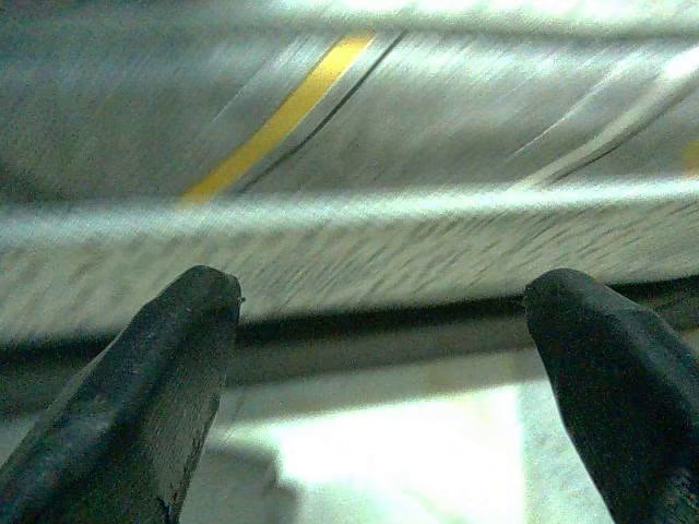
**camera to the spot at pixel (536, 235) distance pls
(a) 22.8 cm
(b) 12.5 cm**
(a)

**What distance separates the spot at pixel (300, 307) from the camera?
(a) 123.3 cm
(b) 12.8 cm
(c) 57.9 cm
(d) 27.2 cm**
(d)

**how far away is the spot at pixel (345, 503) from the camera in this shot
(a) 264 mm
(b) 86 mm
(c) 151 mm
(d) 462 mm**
(d)

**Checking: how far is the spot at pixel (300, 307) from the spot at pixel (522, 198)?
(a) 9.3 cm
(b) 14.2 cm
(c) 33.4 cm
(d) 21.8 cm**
(b)

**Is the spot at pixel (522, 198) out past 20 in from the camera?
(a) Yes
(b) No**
(b)

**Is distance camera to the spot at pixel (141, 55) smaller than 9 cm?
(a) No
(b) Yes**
(a)

